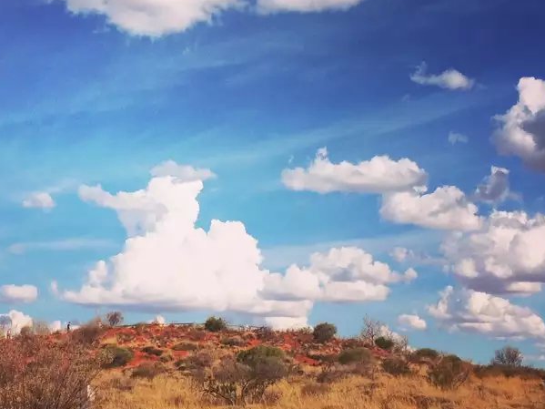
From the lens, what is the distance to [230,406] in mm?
25667

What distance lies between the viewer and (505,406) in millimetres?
25910

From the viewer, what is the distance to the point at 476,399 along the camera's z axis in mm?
27517

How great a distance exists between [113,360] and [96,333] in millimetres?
13694

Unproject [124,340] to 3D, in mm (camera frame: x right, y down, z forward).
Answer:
(-10940, 9984, 54139)

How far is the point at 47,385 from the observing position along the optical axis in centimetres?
1268

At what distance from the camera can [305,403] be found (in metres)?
24.6

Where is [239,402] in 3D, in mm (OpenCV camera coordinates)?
(-1264, 7256, 27586)

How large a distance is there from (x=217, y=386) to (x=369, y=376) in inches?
310

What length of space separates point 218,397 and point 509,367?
2031 centimetres

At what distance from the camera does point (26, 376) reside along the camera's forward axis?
12.7 m

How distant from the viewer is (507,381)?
1356 inches

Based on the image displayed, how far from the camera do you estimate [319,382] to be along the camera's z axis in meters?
32.2

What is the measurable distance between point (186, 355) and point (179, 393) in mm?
16534

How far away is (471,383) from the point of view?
110ft

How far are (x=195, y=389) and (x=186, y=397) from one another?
8.01 ft

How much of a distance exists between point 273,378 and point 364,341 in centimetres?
2921

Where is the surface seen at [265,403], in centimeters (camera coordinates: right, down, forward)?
(-32, 707, 2683)
